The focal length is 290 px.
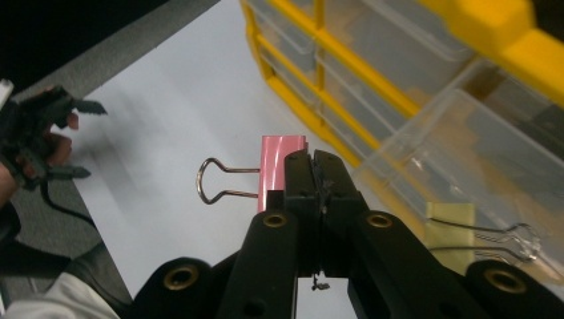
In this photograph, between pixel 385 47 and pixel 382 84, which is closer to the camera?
pixel 385 47

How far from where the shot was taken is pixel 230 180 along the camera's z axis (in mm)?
445

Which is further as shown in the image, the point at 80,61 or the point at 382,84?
the point at 80,61

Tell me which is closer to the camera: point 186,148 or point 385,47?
point 385,47

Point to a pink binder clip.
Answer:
[280,162]

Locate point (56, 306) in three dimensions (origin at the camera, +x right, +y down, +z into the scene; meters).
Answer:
(-0.378, 0.248, 0.483)

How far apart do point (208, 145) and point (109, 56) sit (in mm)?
1320

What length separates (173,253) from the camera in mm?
423

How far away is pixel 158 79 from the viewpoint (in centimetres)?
53.1

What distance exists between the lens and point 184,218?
0.437 metres

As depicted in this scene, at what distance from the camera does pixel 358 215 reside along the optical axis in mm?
73

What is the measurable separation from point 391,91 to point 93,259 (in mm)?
596

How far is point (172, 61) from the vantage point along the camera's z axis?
0.540 meters

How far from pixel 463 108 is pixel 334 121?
0.210 metres

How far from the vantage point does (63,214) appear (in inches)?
50.10

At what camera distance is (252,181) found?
1.436 ft

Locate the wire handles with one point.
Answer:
(218,180)

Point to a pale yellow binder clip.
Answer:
(452, 225)

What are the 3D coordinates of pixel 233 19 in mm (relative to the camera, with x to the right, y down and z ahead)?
(-92, -267, 549)

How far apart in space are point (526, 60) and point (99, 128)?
585mm
